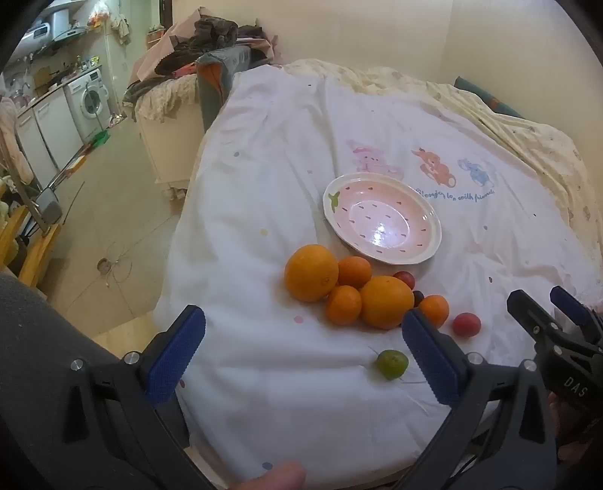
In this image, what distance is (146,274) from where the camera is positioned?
78.0cm

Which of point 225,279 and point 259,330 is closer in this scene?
point 259,330

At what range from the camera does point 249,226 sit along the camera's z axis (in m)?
0.298

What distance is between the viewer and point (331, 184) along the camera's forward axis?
37.2 centimetres

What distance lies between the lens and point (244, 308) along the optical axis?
0.758 feet

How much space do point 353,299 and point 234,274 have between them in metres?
0.134

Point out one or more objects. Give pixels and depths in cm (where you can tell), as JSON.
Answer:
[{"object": "pink strawberry-pattern plate", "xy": [430, 226], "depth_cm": 34.3}, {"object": "floor", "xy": [113, 211], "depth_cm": 97.4}, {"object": "green fruit", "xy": [392, 364], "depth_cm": 18.9}, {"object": "red tomato", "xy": [466, 324], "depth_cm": 21.8}, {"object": "washing machine", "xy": [91, 100]}]

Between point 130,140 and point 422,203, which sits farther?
point 130,140

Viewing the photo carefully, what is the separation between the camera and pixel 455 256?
1.023ft

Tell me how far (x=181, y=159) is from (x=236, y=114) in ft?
1.680

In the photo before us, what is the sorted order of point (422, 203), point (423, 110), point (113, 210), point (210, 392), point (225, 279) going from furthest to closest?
point (113, 210) → point (423, 110) → point (422, 203) → point (225, 279) → point (210, 392)

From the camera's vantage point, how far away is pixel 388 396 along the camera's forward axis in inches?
7.17

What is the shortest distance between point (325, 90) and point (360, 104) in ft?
0.417

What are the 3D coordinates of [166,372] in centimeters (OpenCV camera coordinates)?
(-5.0, 4.8, 6.4)

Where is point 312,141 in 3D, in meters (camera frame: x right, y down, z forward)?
(0.022, -0.218, 0.474)

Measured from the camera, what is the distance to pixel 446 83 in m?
1.360

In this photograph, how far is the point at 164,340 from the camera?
0.238 feet

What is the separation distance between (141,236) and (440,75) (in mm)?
2395
